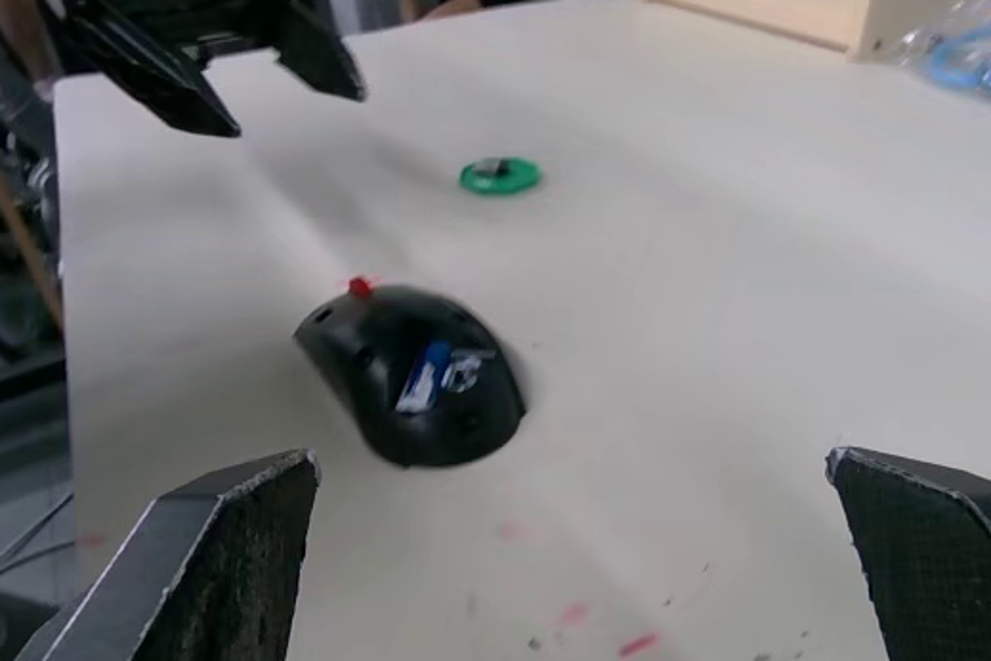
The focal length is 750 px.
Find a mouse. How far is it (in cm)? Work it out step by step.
Pixel: (415, 365)
Edges: (352, 415), (484, 324)
Size in pixels = √((484 − 352)² + (415 − 324)²) = 160 px
True size ≈ 5.9 cm
Distance from the camera = focal length × true size ÷ size in pixels = 750 × 5.9 ÷ 160 = 27.7 cm
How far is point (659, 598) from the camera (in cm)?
20.4
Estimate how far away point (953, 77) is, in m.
0.500
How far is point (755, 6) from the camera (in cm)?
64.7
